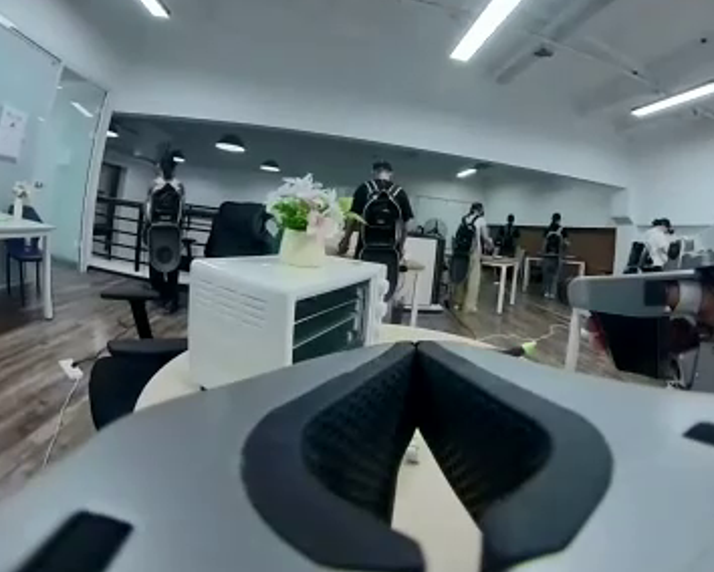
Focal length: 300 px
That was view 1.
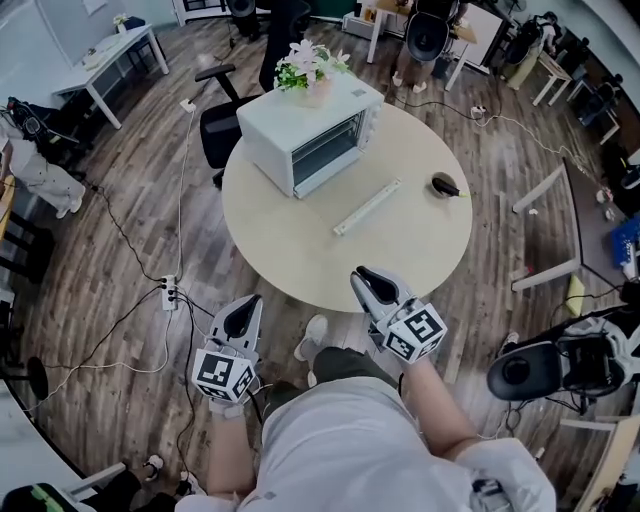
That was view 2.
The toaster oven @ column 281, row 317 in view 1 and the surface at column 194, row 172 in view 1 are 5.12 m apart.
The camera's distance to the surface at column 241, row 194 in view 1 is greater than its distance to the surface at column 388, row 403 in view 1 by 4.55 m.
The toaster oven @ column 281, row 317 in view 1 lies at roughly 0.49 m from the camera.
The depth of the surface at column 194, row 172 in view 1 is 4.55 m.
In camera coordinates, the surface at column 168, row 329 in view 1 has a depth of 2.75 m.
